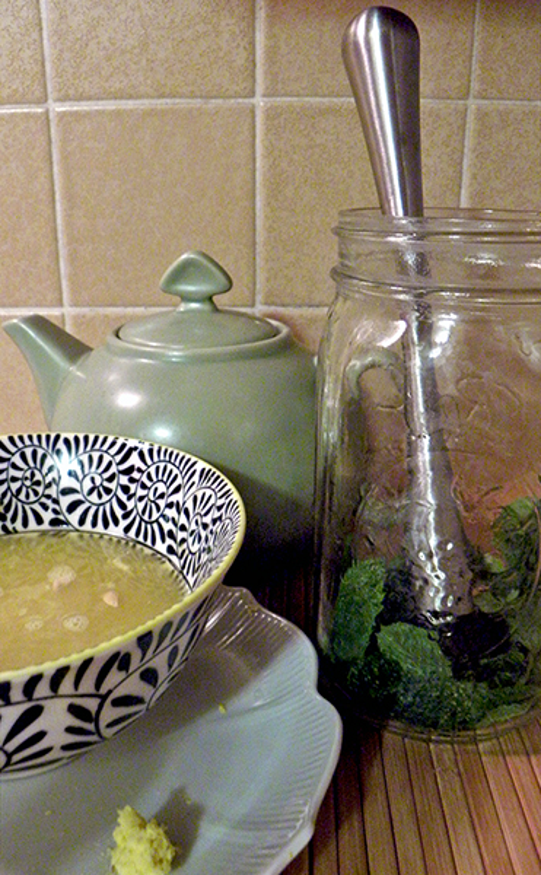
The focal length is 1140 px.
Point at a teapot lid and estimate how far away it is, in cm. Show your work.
Location: (196, 311)
Edge pixels: (118, 330), (270, 323)
Size in pixels = sqrt((270 - 118)**2 + (330 - 323)**2) = 152 px
Real size ~ 6.8 cm
Distance from the camera = focal length * real size / size in pixels = 1140 * 6.8 / 152 = 51.0 cm
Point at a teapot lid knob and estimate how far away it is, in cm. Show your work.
Location: (196, 280)
Edge pixels: (162, 277), (232, 283)
Size in pixels = sqrt((232 - 162)**2 + (283 - 277)**2) = 70 px
Real size ~ 3.1 cm
Distance from the camera = focal length * real size / size in pixels = 1140 * 3.1 / 70 = 50.5 cm
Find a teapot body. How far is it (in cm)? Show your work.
Location: (213, 416)
Edge pixels: (79, 360), (312, 460)
Size in pixels = sqrt((312 - 79)**2 + (460 - 360)**2) = 254 px
Real size ~ 10.9 cm
Distance from the camera = focal length * real size / size in pixels = 1140 * 10.9 / 254 = 48.9 cm
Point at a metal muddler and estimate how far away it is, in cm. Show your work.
Location: (422, 404)
Edge pixels: (378, 10), (448, 619)
Size in pixels = sqrt((448 - 378)**2 + (619 - 10)**2) = 613 px
Real size ~ 22.8 cm
Distance from the camera = focal length * real size / size in pixels = 1140 * 22.8 / 613 = 42.4 cm
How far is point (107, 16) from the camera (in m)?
0.56
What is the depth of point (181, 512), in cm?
45.6
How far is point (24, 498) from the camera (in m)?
0.48
